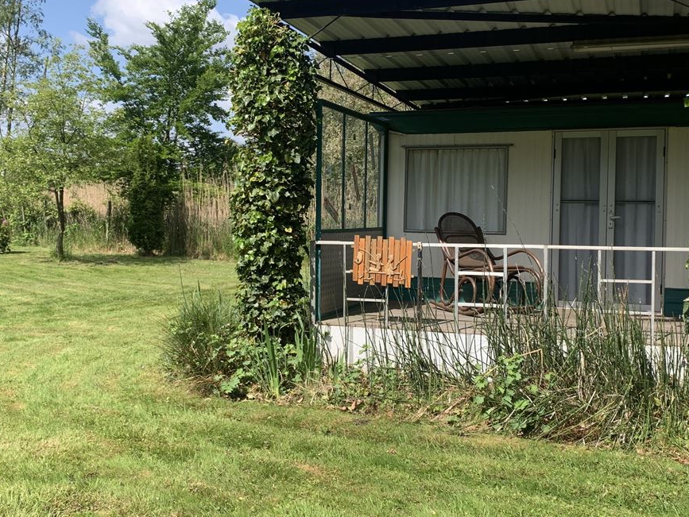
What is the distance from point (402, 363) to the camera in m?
4.71

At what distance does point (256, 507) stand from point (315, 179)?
340cm

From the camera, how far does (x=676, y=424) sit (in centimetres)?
387

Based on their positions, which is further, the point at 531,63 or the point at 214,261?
the point at 214,261

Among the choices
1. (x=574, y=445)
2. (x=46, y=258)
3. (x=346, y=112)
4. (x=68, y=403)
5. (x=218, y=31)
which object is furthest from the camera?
(x=218, y=31)

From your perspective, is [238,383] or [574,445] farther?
[238,383]

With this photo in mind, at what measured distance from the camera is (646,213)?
720 centimetres

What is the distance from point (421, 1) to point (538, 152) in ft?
10.3

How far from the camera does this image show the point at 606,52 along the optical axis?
6349 millimetres

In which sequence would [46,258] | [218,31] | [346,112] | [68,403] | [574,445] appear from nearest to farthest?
[574,445] → [68,403] → [346,112] → [46,258] → [218,31]

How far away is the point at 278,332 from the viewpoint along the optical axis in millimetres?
5168

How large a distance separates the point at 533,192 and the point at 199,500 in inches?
222

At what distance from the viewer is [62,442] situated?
3931mm

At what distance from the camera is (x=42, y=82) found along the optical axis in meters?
13.9

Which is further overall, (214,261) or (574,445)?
(214,261)

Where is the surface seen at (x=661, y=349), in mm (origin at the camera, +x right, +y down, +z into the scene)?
(1966, 560, 4089)

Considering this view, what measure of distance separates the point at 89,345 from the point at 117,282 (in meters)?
5.28

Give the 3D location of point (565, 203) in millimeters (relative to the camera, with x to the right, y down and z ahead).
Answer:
(2514, -626, 7484)

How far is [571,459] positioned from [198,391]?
2836 mm

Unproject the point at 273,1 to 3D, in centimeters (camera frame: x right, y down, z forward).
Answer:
(-56, -205, 522)

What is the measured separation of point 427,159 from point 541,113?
144cm

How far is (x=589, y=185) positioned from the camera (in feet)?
24.3

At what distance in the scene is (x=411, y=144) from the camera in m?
8.08
